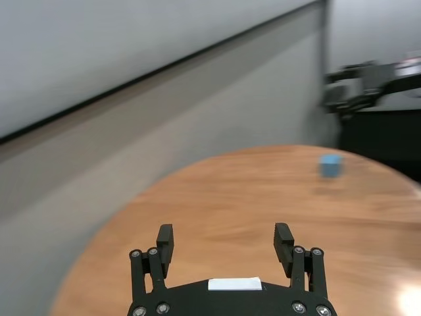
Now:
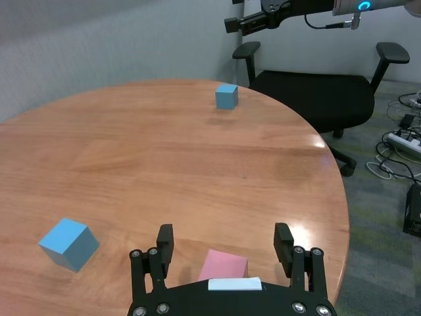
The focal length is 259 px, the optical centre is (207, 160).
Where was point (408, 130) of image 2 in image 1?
out of view
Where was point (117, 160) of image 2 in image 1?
[239, 230]
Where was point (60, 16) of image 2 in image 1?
[179, 105]
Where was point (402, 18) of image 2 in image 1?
out of view
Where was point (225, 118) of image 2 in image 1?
[332, 187]
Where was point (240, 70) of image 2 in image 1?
[327, 114]
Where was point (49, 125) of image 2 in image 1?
[177, 195]
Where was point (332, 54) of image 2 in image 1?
out of view
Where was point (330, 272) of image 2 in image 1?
out of view
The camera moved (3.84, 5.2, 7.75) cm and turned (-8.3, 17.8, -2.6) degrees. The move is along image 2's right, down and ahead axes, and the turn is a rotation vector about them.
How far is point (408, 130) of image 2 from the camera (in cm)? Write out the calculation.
In image 1: out of view, so can't triangulate
Depth ~ 151.0 cm
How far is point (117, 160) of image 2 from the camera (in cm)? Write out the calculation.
In image 1: (239, 230)
Lens distortion: small
With the camera's turn undone = (239, 230) rotated by (8.3, -17.8, 2.6) degrees = (156, 191)
Parallax in x = 156 - 117 = 39 px
Pixels from centre = 156 - 207 = -51 px
Depth = (focal length * move right - pixels from centre * move ahead) / parallax = (259 * 3.84 - (-51) * 7.75) / 39 = (994.56 - (-395.25)) / 39 = 1389.81 / 39 = 35.6 cm
